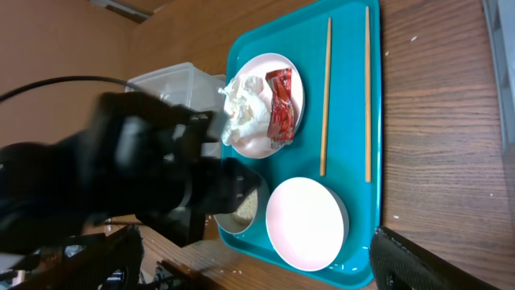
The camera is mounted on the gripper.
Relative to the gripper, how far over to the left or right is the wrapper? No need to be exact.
39mm to the right
